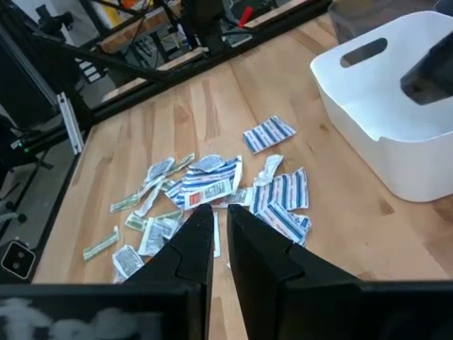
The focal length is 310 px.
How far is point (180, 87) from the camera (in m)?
0.709
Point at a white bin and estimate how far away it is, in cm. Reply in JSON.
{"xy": [427, 145], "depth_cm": 22.1}
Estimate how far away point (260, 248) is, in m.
0.072
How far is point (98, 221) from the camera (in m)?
0.467
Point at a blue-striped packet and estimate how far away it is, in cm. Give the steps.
Position in the image: (272, 131)
Edges: (246, 144), (286, 124)
Size in the image = sqrt((286 - 246)^2 + (144 - 124)^2) = 45 px
Real size: about 6.2 cm
Depth = focal length * real size / size in the image = 310 * 6.2 / 45 = 42.7 cm
